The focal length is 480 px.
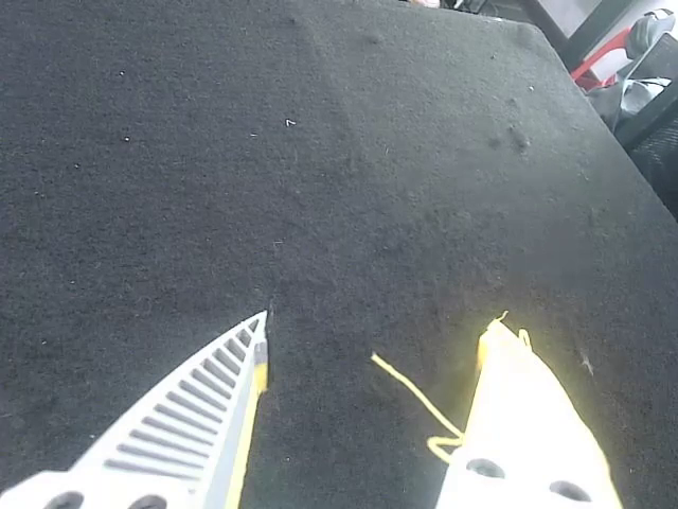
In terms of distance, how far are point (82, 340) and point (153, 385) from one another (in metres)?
0.034

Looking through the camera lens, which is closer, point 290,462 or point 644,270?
point 290,462

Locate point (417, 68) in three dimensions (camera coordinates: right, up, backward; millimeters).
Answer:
(74, 146, -392)

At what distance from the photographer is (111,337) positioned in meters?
0.203

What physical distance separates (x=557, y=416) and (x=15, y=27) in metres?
0.320

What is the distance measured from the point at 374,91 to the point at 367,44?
2.14 inches

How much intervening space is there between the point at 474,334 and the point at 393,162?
0.124 metres

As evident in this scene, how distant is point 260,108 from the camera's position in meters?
0.303

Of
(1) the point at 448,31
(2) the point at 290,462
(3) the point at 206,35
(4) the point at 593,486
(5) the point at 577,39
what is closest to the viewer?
(4) the point at 593,486

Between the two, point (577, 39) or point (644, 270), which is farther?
point (577, 39)

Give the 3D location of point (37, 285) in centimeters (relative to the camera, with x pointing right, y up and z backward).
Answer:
(-12.2, -1.6, -20.3)

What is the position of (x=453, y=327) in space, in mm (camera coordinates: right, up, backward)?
(72, -44, -271)

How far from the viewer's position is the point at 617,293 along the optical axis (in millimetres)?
343

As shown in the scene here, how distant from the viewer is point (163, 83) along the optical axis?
28.5 cm

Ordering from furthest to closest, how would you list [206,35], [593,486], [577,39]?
[577,39] > [206,35] > [593,486]

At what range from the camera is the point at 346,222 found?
0.924 ft

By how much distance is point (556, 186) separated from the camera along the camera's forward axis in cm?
38.2

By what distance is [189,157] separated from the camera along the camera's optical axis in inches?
10.40

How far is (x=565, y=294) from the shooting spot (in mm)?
321

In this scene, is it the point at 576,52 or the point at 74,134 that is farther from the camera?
the point at 576,52

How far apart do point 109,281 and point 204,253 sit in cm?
4.5

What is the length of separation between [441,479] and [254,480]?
0.088 metres

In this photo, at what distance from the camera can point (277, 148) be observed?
11.46 inches
